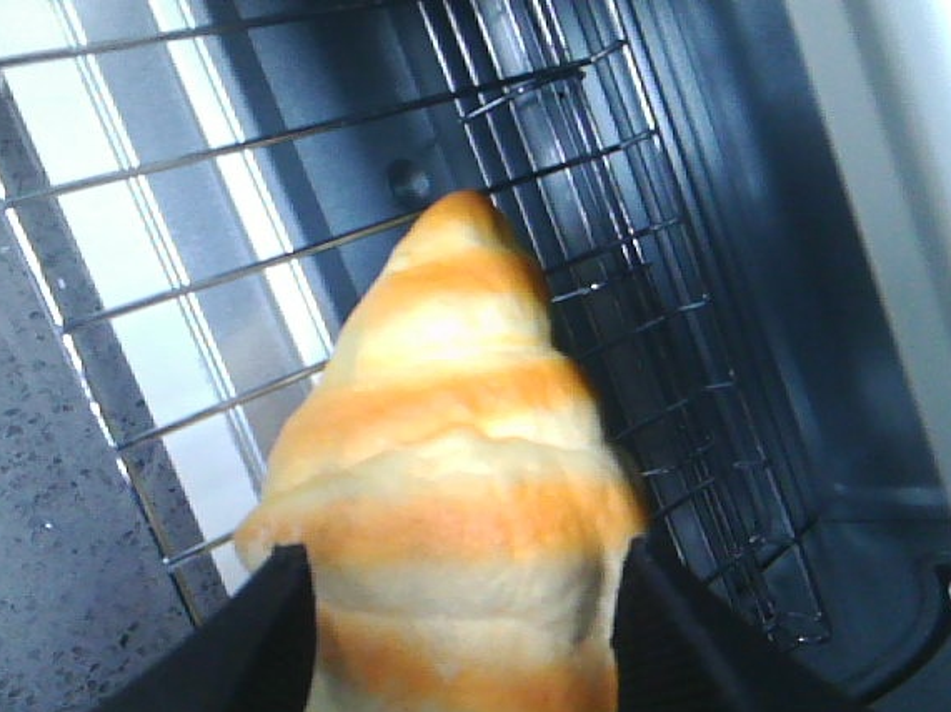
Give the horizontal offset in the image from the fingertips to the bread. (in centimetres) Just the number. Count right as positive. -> -0.4
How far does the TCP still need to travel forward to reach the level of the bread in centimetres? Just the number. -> 1.4
